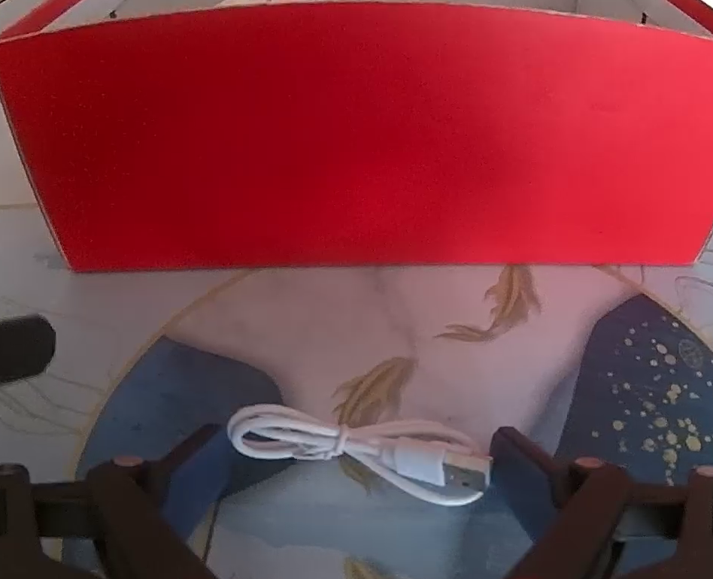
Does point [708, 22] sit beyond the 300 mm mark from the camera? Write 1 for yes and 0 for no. 0
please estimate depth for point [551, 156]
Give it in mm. It's roughly 181 mm from the lens.
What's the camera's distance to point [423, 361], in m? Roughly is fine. Roughly 0.19 m from the viewpoint.
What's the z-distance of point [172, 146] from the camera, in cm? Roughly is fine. 18 cm or so.
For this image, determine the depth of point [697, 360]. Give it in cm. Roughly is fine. It's roughly 19 cm from the lens.
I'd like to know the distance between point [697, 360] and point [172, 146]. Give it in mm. I get 209 mm.
